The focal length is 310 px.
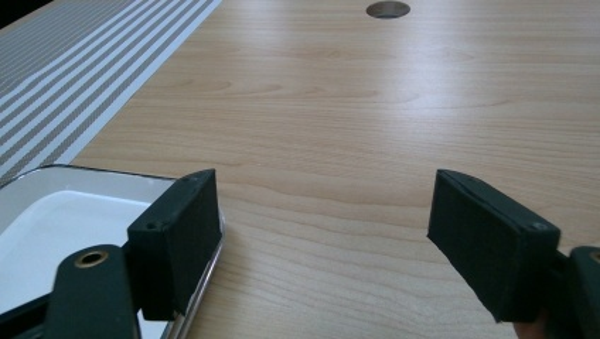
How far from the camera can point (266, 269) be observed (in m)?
0.167

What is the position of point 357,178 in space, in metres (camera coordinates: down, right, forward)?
(0.005, 0.038, 0.199)

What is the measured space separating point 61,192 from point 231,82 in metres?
0.161

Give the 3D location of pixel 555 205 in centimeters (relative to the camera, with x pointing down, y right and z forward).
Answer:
(2.0, 14.5, 17.2)

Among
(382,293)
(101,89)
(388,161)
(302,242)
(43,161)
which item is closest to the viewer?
(382,293)

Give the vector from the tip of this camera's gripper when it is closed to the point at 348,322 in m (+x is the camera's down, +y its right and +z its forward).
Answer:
(0.064, 0.015, 0.032)

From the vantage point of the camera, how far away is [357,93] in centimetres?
25.6

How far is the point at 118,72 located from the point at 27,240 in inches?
8.04

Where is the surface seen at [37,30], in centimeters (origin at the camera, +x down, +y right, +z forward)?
(-19.8, -37.0, 43.2)

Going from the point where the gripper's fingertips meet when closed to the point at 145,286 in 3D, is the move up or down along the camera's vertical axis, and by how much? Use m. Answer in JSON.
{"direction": "down", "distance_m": 0.018}

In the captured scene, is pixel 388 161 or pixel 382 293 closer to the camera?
pixel 382 293

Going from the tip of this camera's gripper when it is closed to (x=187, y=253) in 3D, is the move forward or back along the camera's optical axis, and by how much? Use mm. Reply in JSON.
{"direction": "back", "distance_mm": 38}

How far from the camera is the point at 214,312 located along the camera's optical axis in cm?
15.5

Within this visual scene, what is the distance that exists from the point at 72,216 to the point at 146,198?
0.167 feet

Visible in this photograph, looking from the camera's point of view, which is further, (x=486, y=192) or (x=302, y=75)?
(x=302, y=75)

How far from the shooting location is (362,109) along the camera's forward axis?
0.796 ft

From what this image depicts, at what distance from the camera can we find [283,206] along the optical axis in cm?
19.2

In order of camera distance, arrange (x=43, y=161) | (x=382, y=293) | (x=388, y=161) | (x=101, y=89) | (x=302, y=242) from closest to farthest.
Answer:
(x=382, y=293)
(x=302, y=242)
(x=388, y=161)
(x=43, y=161)
(x=101, y=89)

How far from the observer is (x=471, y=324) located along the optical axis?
139 millimetres

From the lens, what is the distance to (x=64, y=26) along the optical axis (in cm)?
43.1

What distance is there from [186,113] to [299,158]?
11.7cm

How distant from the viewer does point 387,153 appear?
0.210m

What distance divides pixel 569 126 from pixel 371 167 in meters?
0.140

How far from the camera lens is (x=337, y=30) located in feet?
1.091

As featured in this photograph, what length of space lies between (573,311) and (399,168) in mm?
146

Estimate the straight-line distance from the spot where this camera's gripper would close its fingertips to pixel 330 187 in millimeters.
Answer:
86

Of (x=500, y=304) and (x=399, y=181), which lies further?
(x=399, y=181)
